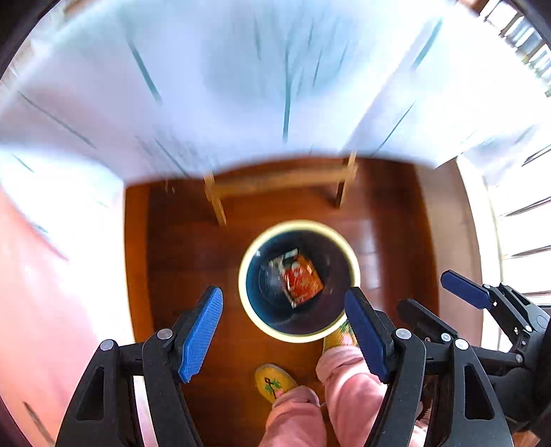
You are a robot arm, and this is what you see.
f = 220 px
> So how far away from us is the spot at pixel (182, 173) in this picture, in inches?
~7 inches
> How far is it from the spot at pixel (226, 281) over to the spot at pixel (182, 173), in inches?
~21 inches
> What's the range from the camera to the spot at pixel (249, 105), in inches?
~5 inches
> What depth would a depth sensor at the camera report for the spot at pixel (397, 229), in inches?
~29 inches
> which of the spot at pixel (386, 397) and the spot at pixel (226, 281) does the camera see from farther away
The spot at pixel (226, 281)
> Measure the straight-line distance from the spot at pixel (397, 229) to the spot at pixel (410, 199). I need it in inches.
~6 inches
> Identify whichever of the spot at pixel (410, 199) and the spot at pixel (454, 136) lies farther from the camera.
The spot at pixel (410, 199)
